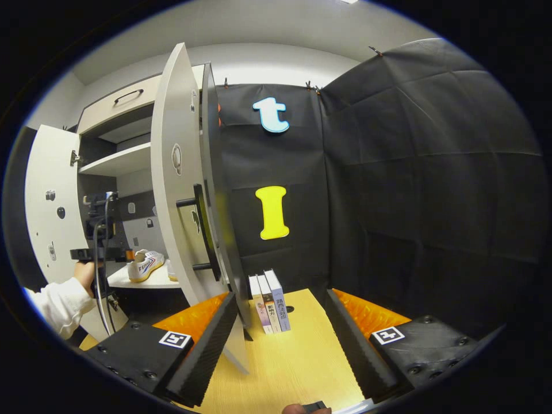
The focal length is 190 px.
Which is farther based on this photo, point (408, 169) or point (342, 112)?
point (342, 112)

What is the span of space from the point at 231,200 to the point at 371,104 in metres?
0.920

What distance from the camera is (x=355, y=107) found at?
2.590 feet

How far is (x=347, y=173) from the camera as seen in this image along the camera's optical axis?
3.080 ft

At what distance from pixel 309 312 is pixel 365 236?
1.673ft

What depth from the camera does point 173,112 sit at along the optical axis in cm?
21.3

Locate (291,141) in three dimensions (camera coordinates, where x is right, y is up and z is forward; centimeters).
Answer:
(8.9, 43.5, 102.3)

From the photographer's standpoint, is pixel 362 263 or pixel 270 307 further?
pixel 362 263

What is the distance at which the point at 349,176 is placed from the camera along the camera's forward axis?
0.932m

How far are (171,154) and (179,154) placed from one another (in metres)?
0.038

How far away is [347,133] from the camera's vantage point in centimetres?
89.0

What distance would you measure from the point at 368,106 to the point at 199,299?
103.2 cm

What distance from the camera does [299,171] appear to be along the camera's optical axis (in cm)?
104.5

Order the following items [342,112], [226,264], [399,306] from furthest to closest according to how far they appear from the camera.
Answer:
[342,112], [399,306], [226,264]

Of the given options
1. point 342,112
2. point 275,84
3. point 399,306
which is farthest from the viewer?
point 275,84

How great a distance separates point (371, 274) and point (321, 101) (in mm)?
1270

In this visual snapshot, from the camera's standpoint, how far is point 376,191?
0.776 m

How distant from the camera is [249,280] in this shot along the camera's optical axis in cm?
65.4

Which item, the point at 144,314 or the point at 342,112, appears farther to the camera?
the point at 342,112

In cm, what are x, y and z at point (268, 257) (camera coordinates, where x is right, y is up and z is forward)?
(-4.2, -33.4, 103.3)

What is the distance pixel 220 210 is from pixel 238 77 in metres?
1.136

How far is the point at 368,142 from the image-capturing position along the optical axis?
0.765 m

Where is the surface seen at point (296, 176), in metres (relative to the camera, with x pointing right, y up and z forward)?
(0.117, 0.197, 1.043)
